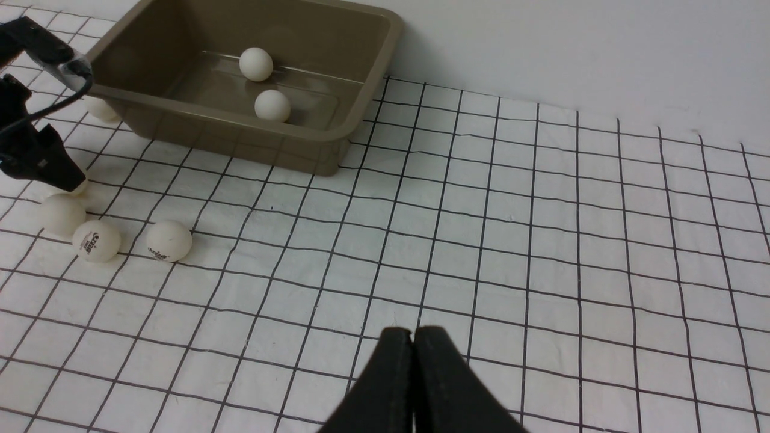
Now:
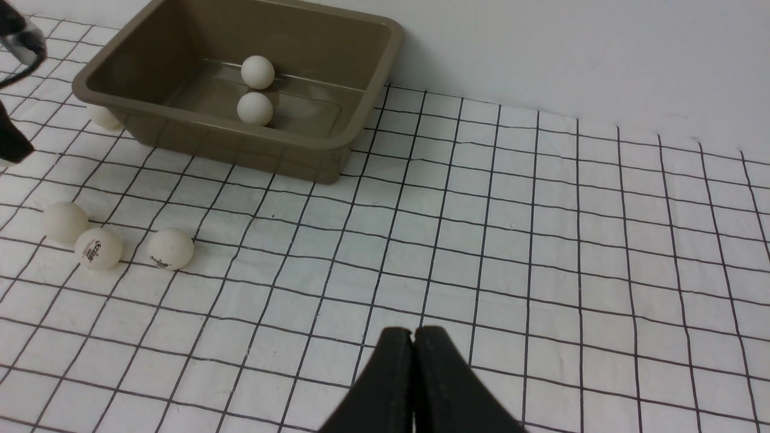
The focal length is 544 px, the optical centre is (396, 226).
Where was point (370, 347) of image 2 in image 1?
[370, 340]
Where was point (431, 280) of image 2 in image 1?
[430, 272]
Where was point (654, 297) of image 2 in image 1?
[654, 289]
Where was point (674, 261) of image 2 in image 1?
[673, 253]
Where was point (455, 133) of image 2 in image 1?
[455, 125]
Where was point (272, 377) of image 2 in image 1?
[271, 368]
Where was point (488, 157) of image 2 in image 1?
[487, 149]
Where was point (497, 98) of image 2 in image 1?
[497, 90]
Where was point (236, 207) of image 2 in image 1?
[235, 199]
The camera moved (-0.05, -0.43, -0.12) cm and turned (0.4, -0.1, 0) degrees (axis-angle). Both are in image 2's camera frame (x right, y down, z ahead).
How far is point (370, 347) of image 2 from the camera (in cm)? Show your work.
Same point in image 1: (370, 340)
Lens distortion: small
Corrected for the turn = (370, 340) rotated by (-0.4, 0.1, 0) degrees = (371, 344)
Disparity in y = 344 − 347 = -3 px, too small to triangulate
Depth by eye ≈ 48.0 cm
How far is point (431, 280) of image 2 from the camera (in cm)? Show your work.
Same point in image 1: (430, 272)
Lens distortion: small
Corrected for the turn = (430, 272) rotated by (-0.4, 0.1, 0) degrees = (431, 276)
Disparity in y = 276 − 280 = -4 px, too small to triangulate
Depth by eye ≈ 52.5 cm
